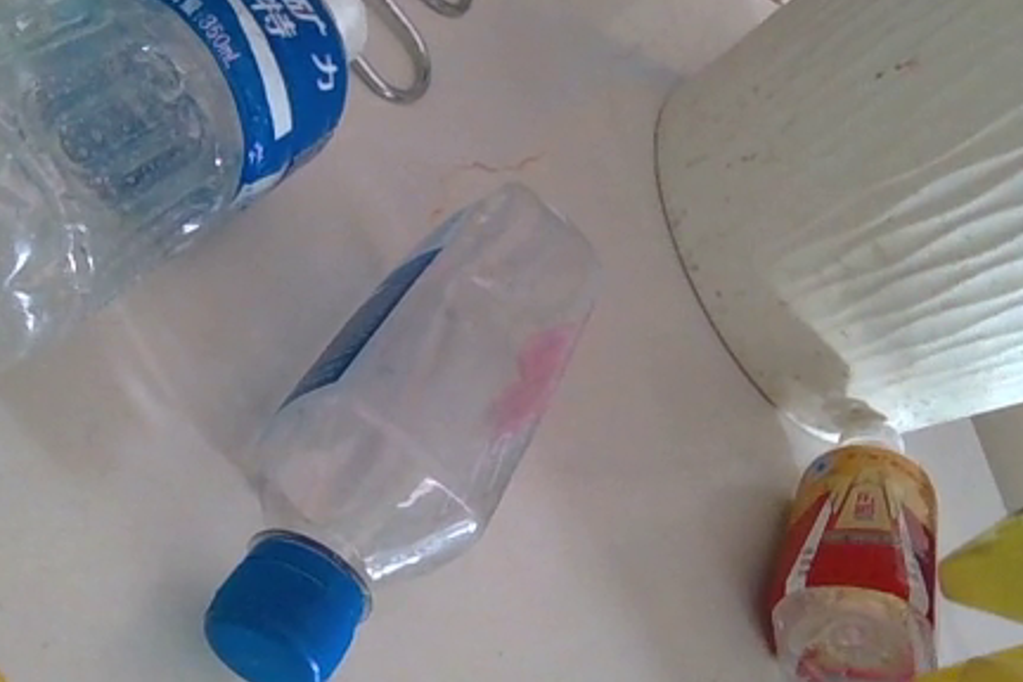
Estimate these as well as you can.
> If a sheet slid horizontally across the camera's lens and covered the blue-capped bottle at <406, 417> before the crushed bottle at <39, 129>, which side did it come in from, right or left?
Right.
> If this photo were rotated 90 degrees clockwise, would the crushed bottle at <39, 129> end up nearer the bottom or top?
Top.
